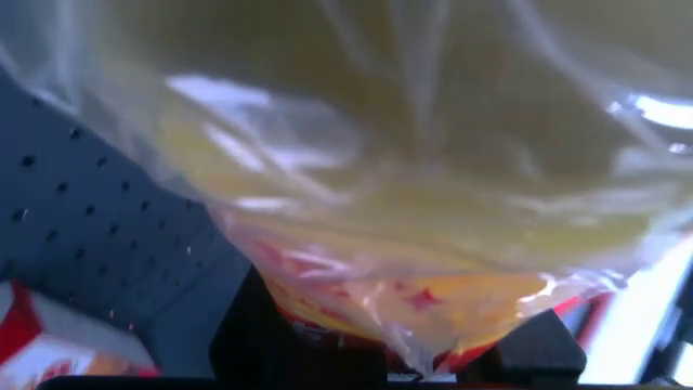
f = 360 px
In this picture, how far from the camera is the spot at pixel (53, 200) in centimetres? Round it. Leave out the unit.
21
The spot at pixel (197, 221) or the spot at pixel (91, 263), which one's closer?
spot at pixel (91, 263)
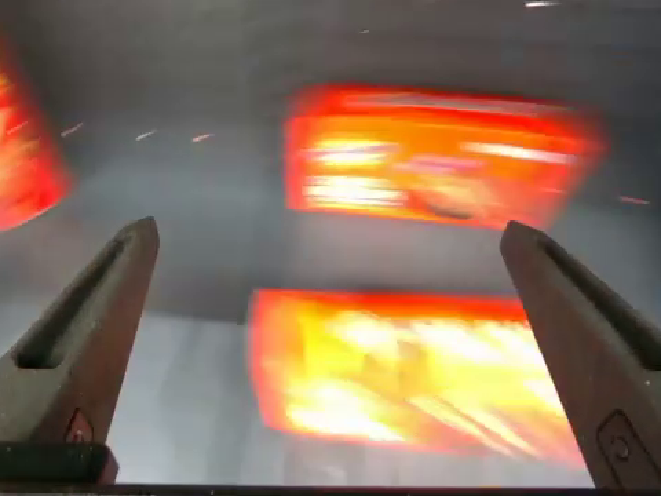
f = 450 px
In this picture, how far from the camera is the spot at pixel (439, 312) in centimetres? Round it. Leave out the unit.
24
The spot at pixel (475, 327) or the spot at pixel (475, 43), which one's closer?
spot at pixel (475, 327)
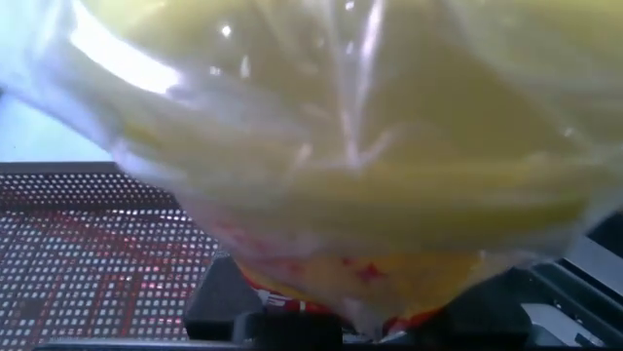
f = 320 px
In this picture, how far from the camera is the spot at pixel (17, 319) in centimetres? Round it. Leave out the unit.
40
